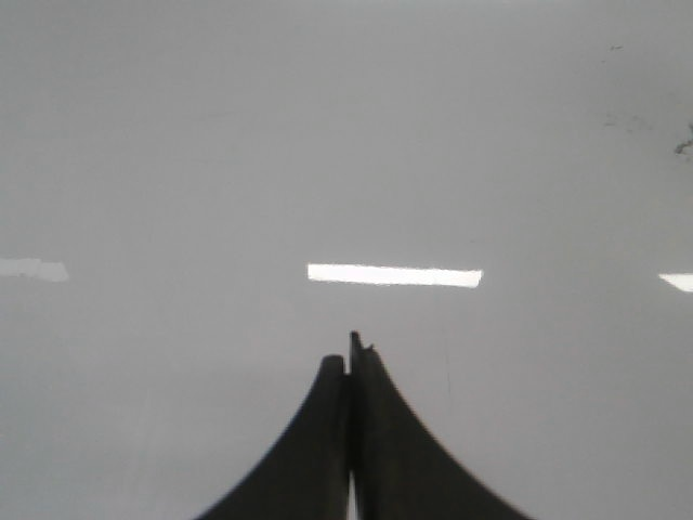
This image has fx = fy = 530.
Question: Tell me how far it is between point (226,78) and point (404,360). (Unit: inches) No need to be exact.
Answer: 10

Question: Is point (606,156) less than 40 inches from the camera? Yes or no?
Answer: yes

Question: Estimate depth: point (329,180). (Unit: inches) No need to be exact.
Answer: 15

Question: If you measured straight from point (232,207) to point (329,180) with a ruler, what would you get? (Unit: inches) No need to be exact.
Answer: 3

Question: Say the depth of point (226,78). (Unit: inches) No need to be exact.
Answer: 16

Question: Give the 3D distance separating point (606,156) and point (17,28). (Unit: inches) No need to be exact.
Answer: 18

Question: Taking 30 inches as the threshold, is point (139,497) beyond it from the camera? Yes or no?
Answer: no

